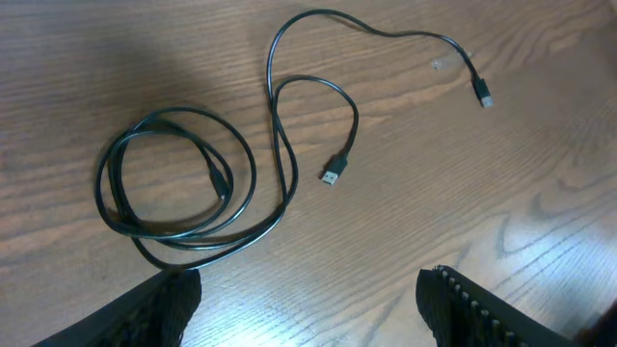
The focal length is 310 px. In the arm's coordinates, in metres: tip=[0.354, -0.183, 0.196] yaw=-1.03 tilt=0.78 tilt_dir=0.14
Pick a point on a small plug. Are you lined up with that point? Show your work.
Small plug: pixel (335, 167)
Spot straight below the gripper: (226, 263)
Gap right in the image ≈ 0.100 m
Gap up in the image ≈ 0.097 m
Image right, in the arm's axes = (cos(yaw), sin(yaw)) = (cos(-1.03), sin(-1.03)) = (0.515, -0.857)
Image up, in the arm's axes = (-sin(yaw), cos(yaw)) = (0.857, 0.515)
Move = gap right · image right + gap up · image up = 0.100 · (0.515, -0.857) + 0.097 · (0.857, 0.515) = (0.135, -0.036) m
Target = tip + move = (0.354, -0.183) + (0.135, -0.036) = (0.489, -0.219) m
Distance to move = √(0.135² + (-0.036)²) = 0.140 m
Lined up (within 0.02 m)? 0.140 ≥ 0.02, so no
